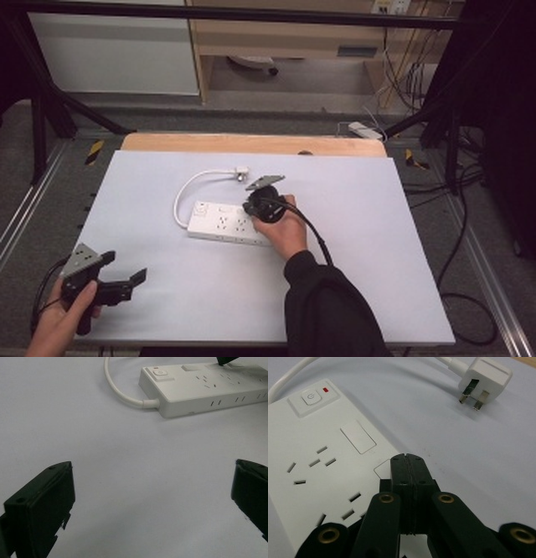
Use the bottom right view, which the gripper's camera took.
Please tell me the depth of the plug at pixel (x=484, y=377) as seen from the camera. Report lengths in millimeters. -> It's roughly 159 mm from the lens.
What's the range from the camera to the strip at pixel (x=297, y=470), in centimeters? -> It's roughly 11.8 cm from the lens.
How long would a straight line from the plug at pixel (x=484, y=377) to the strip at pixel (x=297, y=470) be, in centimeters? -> Best guess: 16.5 cm.
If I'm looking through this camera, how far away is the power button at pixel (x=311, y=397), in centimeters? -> The power button at pixel (x=311, y=397) sits about 14.8 cm away.
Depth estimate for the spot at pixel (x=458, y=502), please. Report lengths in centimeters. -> Estimated at 6.9 cm.
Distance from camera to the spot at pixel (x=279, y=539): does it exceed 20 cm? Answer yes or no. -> No.
